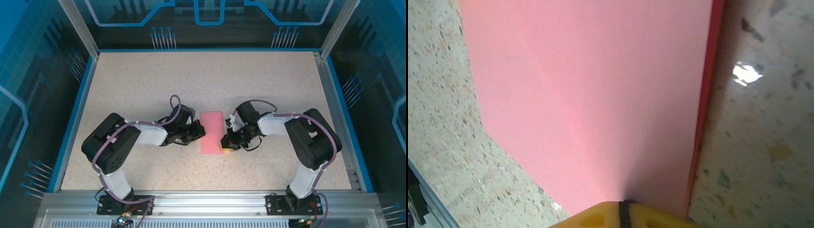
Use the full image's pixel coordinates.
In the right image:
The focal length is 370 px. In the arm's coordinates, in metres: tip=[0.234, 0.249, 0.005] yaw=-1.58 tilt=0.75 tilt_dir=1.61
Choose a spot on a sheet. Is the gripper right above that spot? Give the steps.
Sheet: pixel (592, 44)
Spot straight below the gripper: (631, 220)
Error right in the picture ≈ -0.010 m
Error up in the picture ≈ 0.045 m
Picture right, in the arm's axes = (cos(yaw), sin(yaw)) = (cos(-1.58), sin(-1.58)) = (-0.009, -1.000)
Picture up, in the arm's axes = (-sin(yaw), cos(yaw)) = (1.000, -0.009)
Move = error right × picture right + error up × picture up = -0.010 × (-0.009, -1.000) + 0.045 × (1.000, -0.009) = (0.045, 0.010) m
New position = tip + move = (0.234, 0.249) + (0.045, 0.010) = (0.279, 0.259) m
Length of the move = √(0.045² + 0.010²) = 0.046 m
Lined up (within 0.02 m)? 0.046 ≥ 0.02, so no
